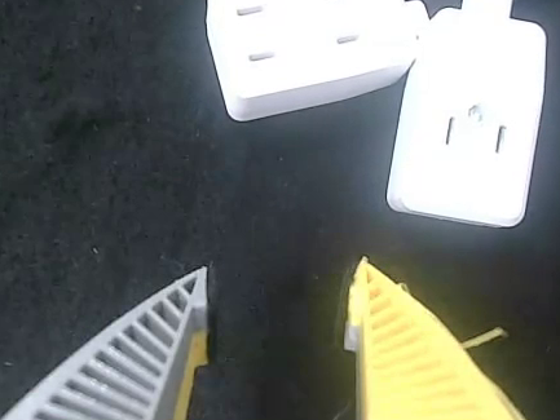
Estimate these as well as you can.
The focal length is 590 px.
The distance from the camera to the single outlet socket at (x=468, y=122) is 0.135 m.
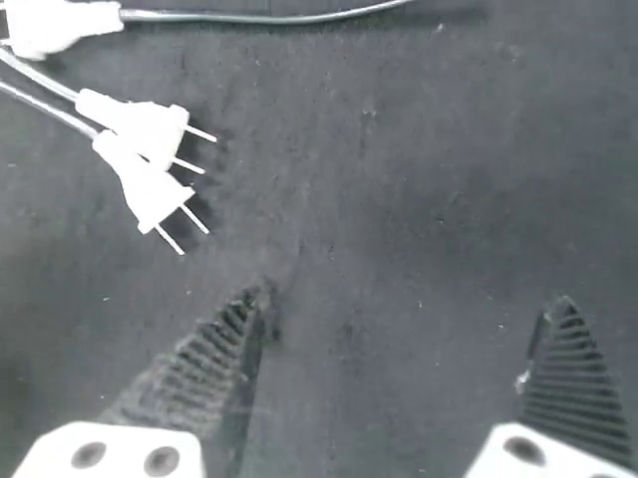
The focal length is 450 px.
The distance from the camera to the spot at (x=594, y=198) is 0.170 m.
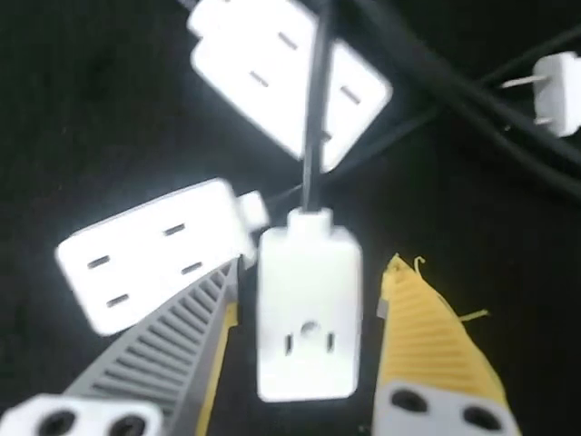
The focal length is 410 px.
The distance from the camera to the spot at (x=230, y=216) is 0.107 m.
